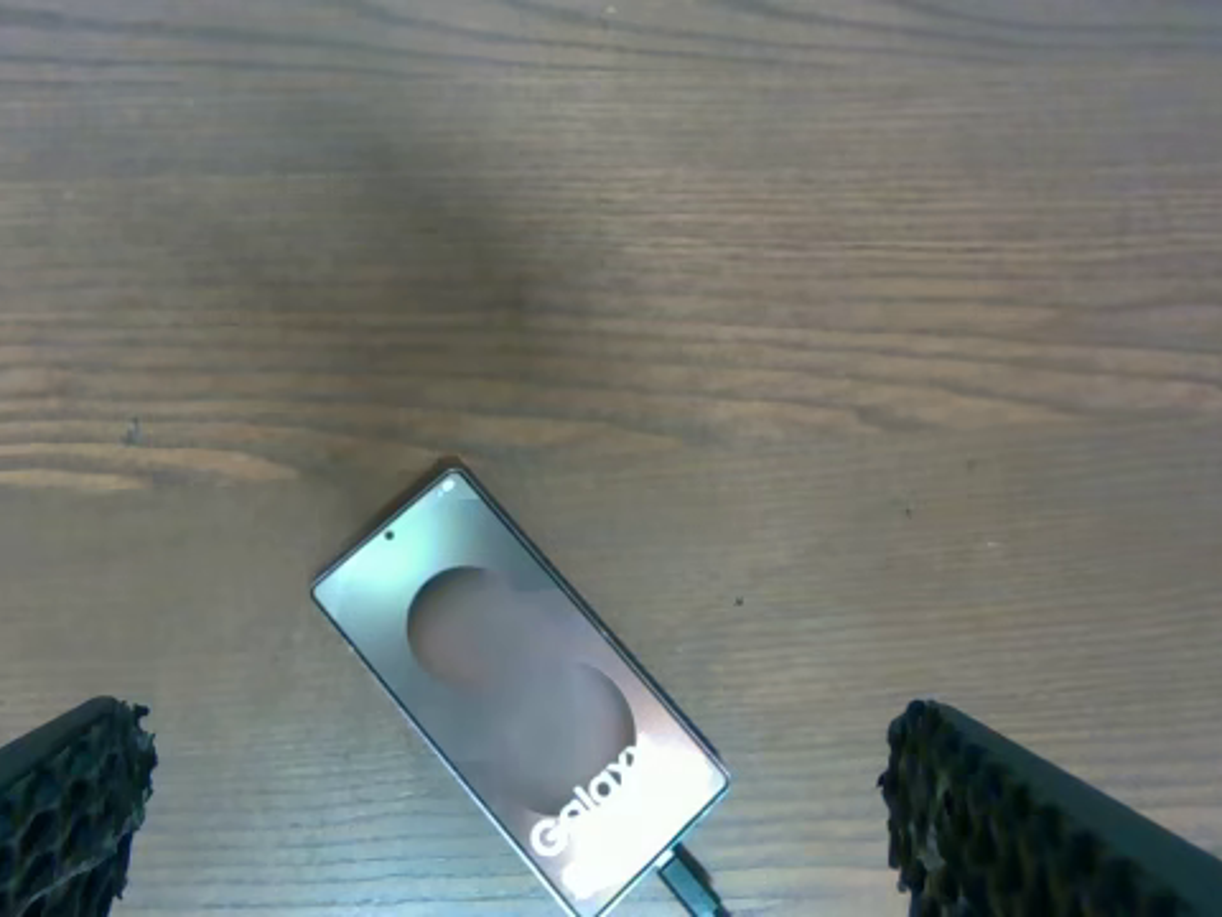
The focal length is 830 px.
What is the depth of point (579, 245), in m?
0.37
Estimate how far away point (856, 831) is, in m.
0.32
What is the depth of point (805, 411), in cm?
36.1
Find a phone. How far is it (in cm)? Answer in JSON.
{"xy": [556, 729], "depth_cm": 31.3}
